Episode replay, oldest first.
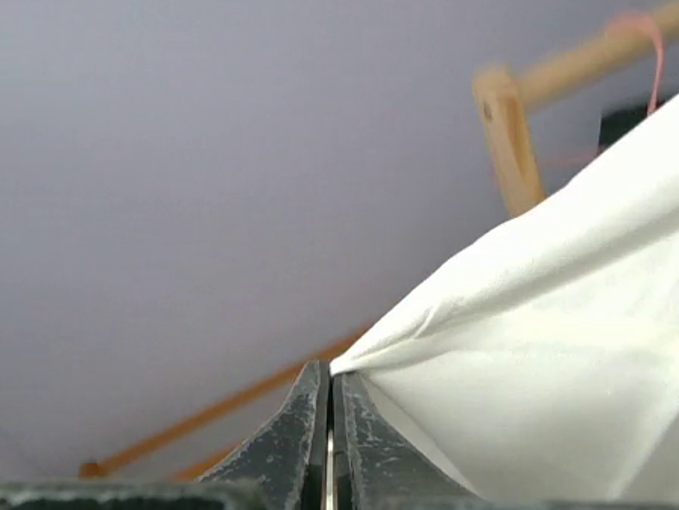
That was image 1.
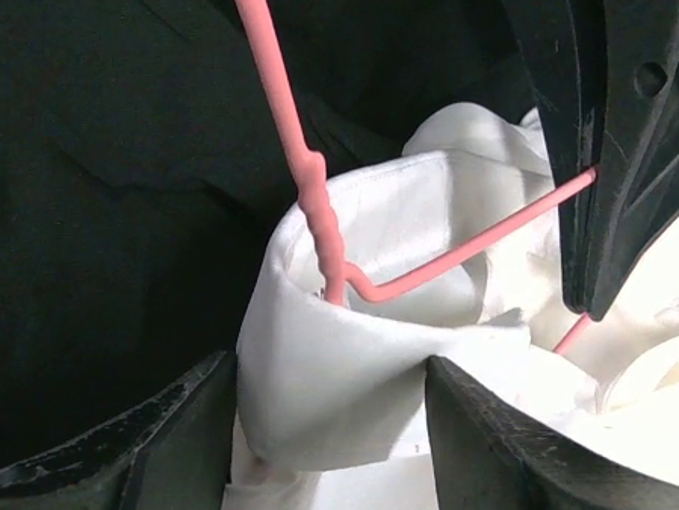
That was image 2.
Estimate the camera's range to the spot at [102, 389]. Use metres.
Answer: 0.157
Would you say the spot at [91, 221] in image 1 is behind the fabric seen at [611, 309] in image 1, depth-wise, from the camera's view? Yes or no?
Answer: yes
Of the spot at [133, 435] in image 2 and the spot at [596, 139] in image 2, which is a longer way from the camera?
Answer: spot at [596, 139] in image 2
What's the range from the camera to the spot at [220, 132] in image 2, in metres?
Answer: 0.174
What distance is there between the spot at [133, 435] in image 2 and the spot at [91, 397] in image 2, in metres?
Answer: 0.073
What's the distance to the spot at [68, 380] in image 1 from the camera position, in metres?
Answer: 0.676
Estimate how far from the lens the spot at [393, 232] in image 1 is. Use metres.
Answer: 0.693
